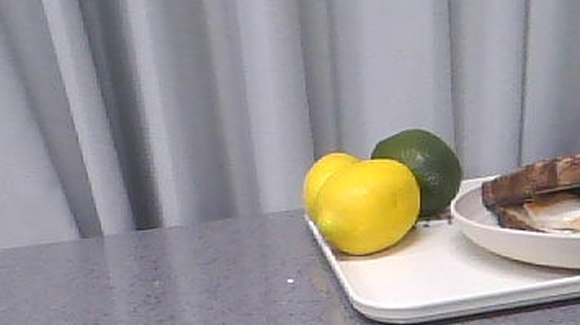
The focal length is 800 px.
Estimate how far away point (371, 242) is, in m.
0.535
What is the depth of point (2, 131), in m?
0.682
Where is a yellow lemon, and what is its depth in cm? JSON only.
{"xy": [370, 204], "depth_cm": 52.7}
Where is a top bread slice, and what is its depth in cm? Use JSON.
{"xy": [572, 172], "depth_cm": 47.9}
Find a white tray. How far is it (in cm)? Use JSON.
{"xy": [435, 278], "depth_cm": 49.4}
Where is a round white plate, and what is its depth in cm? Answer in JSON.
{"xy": [566, 250], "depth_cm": 44.8}
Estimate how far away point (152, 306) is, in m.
0.519
